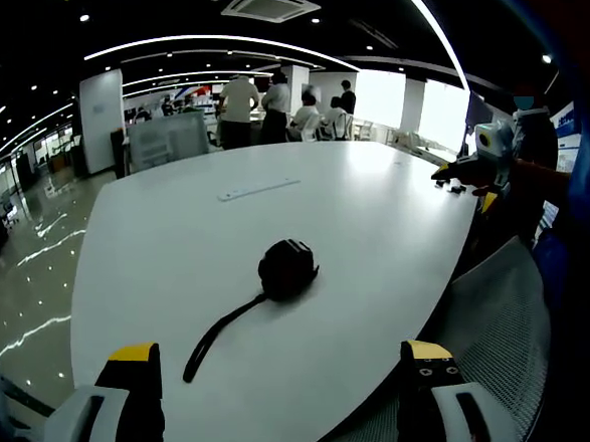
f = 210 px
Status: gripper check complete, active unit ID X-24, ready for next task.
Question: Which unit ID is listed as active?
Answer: The active unit ID is X-24.

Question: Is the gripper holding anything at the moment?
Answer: No, its fingers are apart and there is nothing between them that they are gripping.

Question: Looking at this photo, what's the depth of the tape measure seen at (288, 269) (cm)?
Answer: Roughly 30.0 centimetres.

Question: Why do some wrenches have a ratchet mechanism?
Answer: A ratchet lets you keep turning a fastener in one direction without lifting the wrench off and repositioning it after each swing.

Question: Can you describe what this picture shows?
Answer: A wide-angle view from a gripper over a white table with a small dark round object with a strap and a thin white strip on it, while several people gather in the background of a large room with bright strip lights.

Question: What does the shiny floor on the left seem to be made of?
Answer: Polished stone or tile

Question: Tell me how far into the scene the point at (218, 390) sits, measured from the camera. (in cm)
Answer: 18.5 centimetres from the camera.

